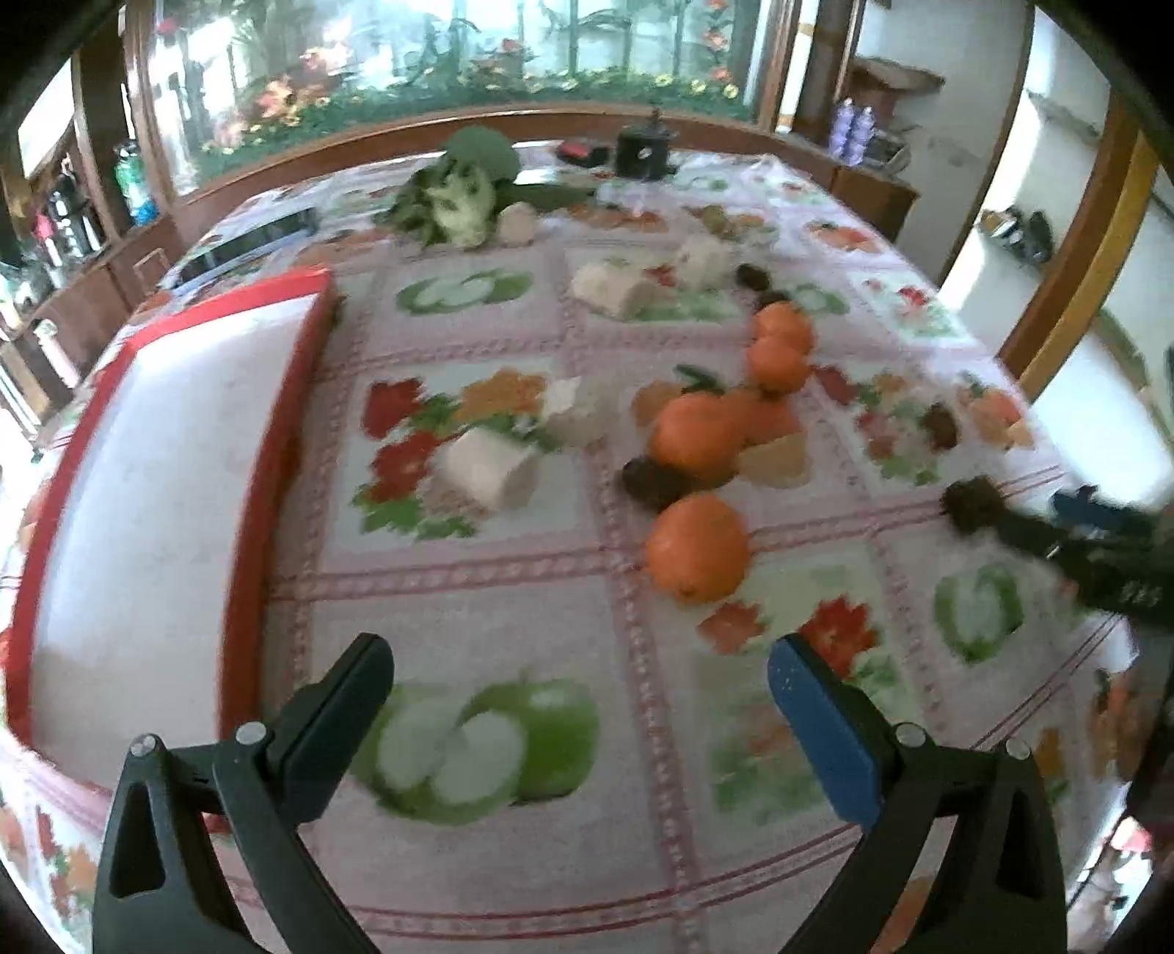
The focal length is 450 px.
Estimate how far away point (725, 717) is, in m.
0.134
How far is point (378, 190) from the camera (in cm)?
36.9
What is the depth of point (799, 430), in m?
0.206
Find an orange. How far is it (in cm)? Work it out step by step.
Pixel: (698, 544)
Edge pixels: (672, 595), (727, 504)
Size in pixels = sqrt((727 - 672)^2 + (595 - 504)^2) = 106 px
Physical size: about 3.5 cm
Depth = focal length * physical size / size in pixels = 450 * 3.5 / 106 = 14.9 cm
